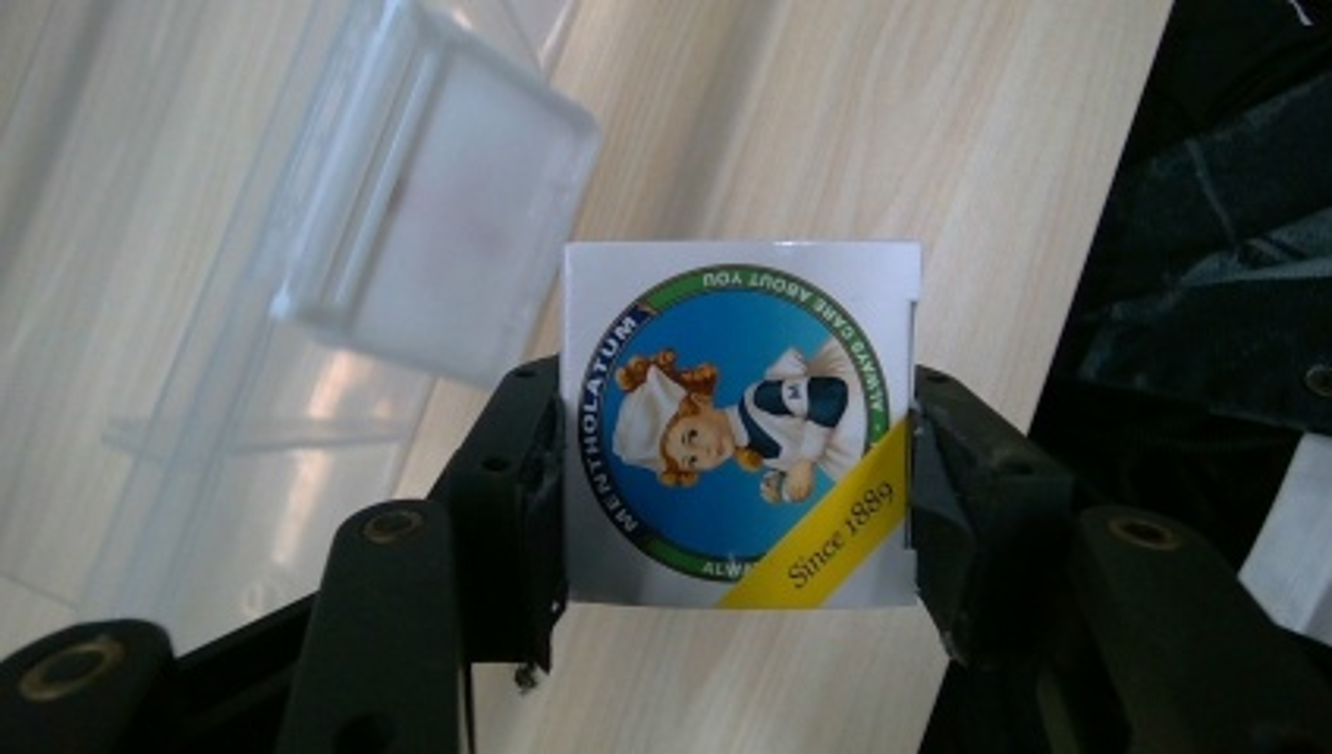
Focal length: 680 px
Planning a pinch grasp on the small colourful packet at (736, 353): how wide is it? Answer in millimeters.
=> roughly 44mm
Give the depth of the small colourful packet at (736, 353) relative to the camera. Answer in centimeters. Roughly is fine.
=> roughly 9cm
